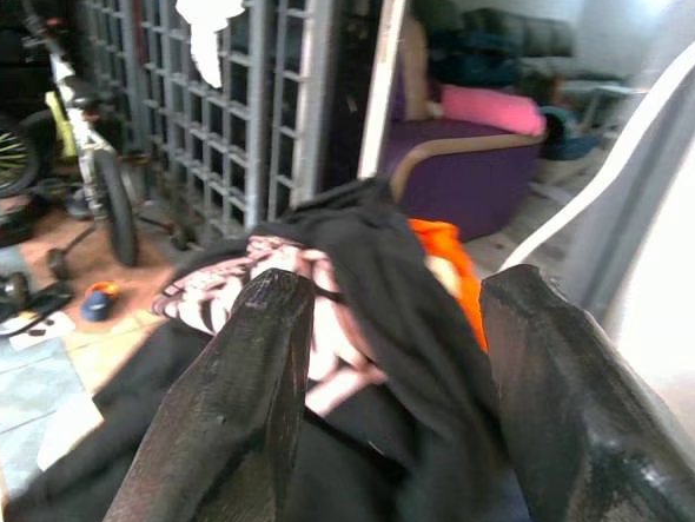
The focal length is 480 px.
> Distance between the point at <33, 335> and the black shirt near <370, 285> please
1.226m
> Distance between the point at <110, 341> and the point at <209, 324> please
1.109m
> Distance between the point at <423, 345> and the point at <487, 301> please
0.147m
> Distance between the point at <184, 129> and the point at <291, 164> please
0.513m
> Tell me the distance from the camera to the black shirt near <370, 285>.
0.268m
